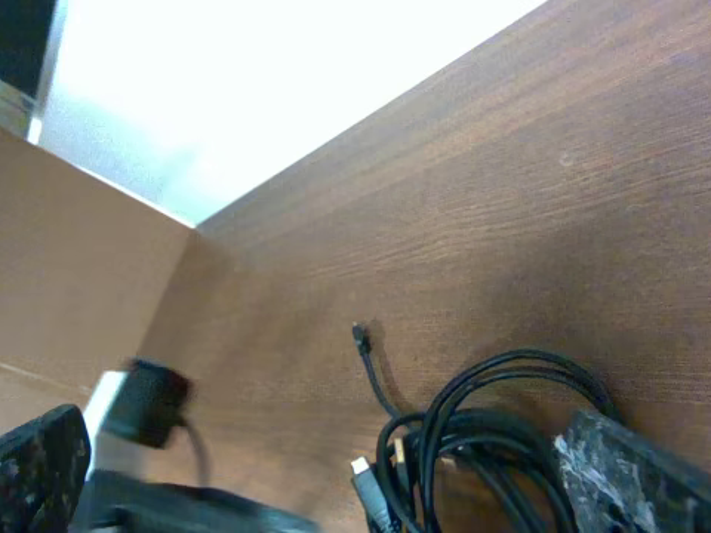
more remote of point (x=668, y=495) and point (x=345, y=247) = point (x=345, y=247)
estimated depth of point (x=565, y=162) (inches) = 13.0
lens-to-point (x=219, y=373) distance (inches) = 23.7
point (x=396, y=142) depth estimate (inches) = 20.7
camera depth of point (x=456, y=76) (inches) = 19.4
lens-to-point (x=372, y=404) distance (inches) = 14.3
